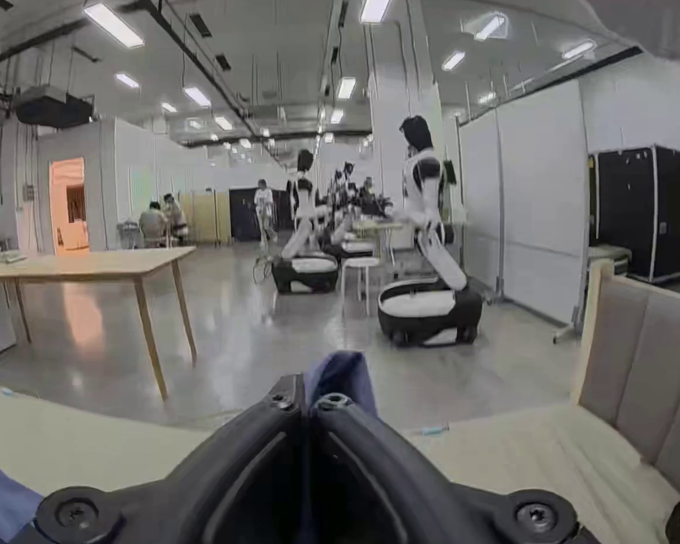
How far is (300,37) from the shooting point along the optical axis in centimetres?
642.6

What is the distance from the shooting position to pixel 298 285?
355.6 centimetres

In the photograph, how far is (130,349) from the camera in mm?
2189

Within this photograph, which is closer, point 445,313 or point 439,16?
point 445,313

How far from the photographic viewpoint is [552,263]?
7.296 ft

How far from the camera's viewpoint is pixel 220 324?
2.774 meters

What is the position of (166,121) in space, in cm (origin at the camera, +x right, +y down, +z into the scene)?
(-449.8, -388.2, 727.4)

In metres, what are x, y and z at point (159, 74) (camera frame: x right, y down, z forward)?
(-4.647, -5.092, 6.749)

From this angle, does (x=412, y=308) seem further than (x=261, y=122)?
No

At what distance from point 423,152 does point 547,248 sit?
1.241 meters

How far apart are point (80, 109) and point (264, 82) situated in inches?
200.03

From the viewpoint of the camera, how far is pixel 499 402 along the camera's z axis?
149.8 centimetres

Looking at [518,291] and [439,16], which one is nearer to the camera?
[518,291]

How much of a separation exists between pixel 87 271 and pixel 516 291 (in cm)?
313.4

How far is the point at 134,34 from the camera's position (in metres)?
2.952

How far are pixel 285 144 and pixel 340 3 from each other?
427.6 centimetres

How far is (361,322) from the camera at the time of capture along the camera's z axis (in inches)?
106.72

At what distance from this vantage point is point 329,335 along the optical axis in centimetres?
250.1

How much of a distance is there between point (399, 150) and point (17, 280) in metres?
5.333

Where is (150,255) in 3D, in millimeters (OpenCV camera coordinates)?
(-1114, -79, 1749)

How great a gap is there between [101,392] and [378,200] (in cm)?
203.8

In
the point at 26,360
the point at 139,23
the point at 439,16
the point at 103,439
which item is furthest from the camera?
the point at 439,16

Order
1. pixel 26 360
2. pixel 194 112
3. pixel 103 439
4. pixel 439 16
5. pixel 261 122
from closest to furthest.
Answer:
pixel 103 439
pixel 26 360
pixel 439 16
pixel 194 112
pixel 261 122
